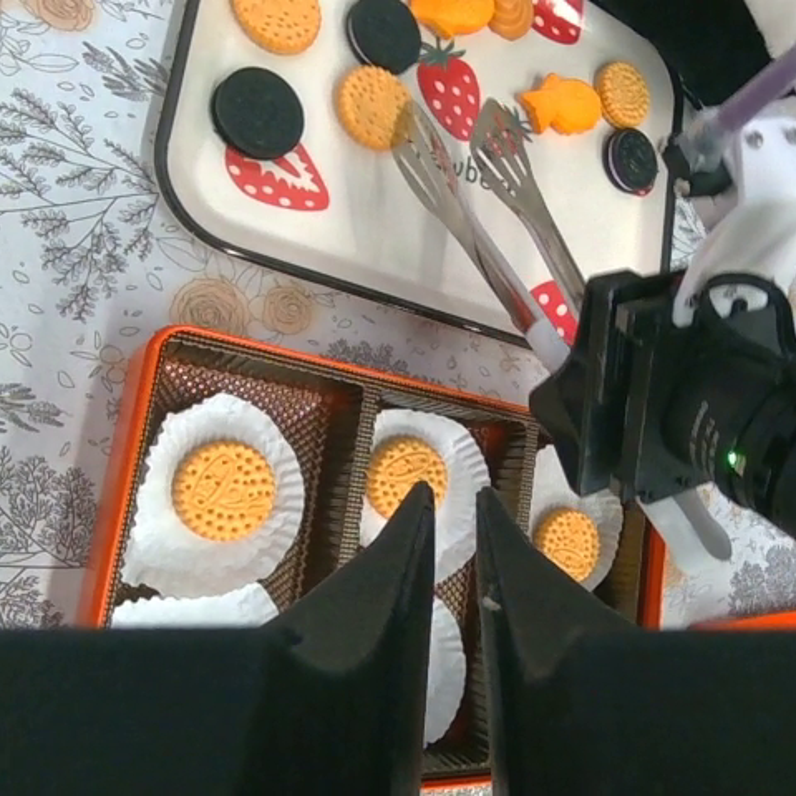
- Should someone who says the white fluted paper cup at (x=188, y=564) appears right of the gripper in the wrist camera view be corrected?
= yes
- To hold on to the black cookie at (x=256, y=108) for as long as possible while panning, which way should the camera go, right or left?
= left
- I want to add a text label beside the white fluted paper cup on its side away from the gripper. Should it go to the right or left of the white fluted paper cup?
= left
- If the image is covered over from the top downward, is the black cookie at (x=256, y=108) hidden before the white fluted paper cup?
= yes
